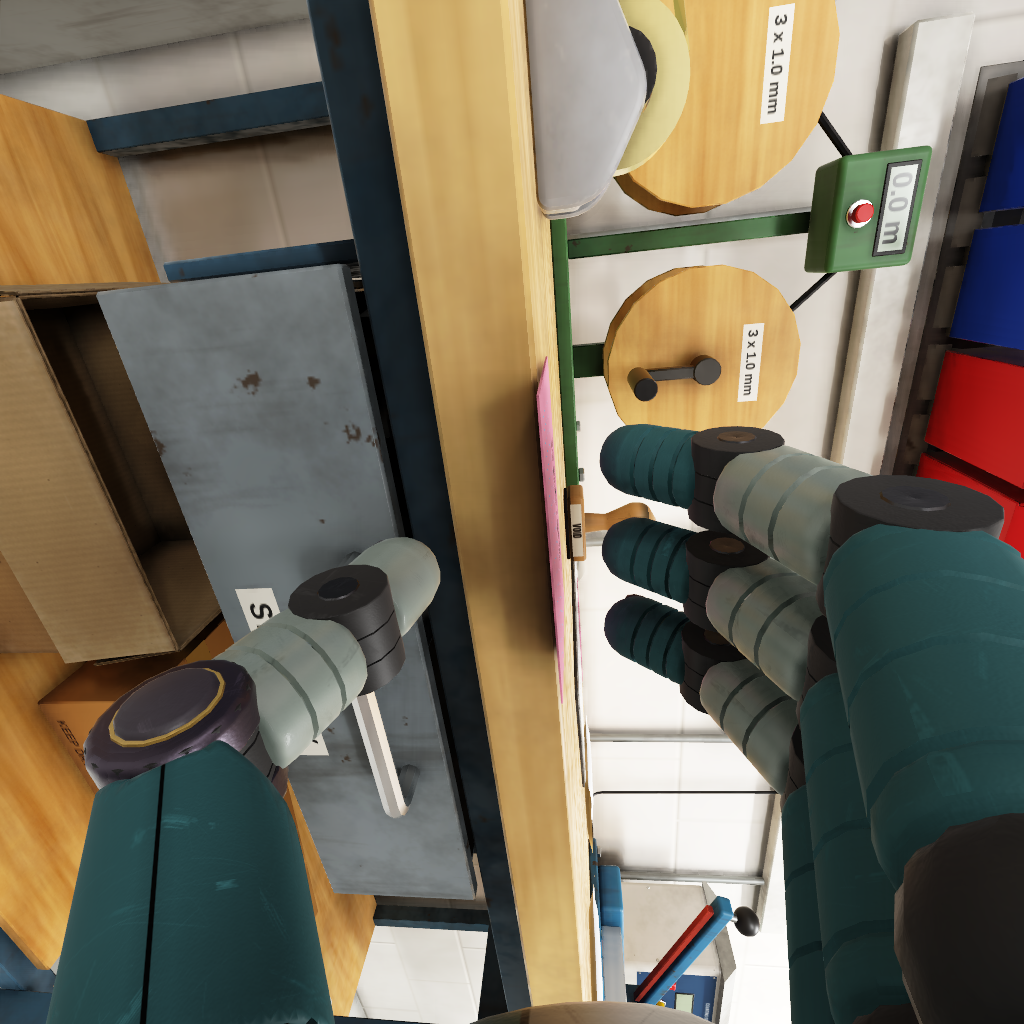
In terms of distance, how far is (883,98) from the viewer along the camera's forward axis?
71.1 centimetres

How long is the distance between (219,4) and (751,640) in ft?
3.25

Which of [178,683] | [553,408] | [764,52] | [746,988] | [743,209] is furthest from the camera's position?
[746,988]

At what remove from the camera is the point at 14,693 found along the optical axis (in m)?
0.63

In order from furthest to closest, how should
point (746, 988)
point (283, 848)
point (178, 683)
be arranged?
point (746, 988), point (178, 683), point (283, 848)

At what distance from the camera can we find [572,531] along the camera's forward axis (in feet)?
1.44

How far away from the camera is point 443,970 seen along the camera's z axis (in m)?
1.80

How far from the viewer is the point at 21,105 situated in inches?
26.49

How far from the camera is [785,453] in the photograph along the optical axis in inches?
5.38

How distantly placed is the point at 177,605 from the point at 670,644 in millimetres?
682

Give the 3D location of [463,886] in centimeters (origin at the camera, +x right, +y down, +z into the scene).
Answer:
(-3.6, 28.0, 38.7)

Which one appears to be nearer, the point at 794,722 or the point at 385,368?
the point at 794,722

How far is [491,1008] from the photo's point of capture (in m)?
0.84

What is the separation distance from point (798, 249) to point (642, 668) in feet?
2.80

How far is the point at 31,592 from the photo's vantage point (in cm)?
53.5

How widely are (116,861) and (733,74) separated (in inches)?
24.68

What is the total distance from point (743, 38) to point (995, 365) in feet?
1.94

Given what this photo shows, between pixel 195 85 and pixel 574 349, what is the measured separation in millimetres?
720

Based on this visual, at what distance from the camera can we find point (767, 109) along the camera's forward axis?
0.46m

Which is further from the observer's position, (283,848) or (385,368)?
(385,368)

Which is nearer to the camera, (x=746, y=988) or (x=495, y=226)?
(x=495, y=226)

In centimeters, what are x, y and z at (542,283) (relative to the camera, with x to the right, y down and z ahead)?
(1.5, -11.6, 26.3)

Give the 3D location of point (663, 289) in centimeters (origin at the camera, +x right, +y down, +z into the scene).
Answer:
(15.4, -22.7, 52.7)
